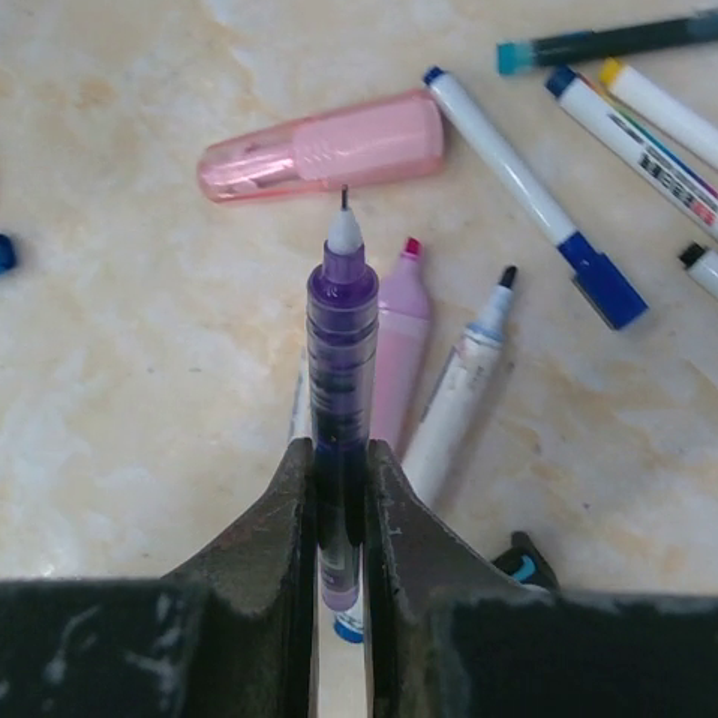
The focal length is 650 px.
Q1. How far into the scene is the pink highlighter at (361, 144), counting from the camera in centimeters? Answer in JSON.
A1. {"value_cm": 21.1}

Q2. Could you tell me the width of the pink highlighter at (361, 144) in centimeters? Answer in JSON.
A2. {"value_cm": 2.5}

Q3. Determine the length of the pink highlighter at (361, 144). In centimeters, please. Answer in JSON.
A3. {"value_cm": 8.5}

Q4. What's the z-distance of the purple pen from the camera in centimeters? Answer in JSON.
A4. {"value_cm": 8.9}

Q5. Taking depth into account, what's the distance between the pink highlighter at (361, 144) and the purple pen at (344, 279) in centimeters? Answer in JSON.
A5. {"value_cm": 13.6}

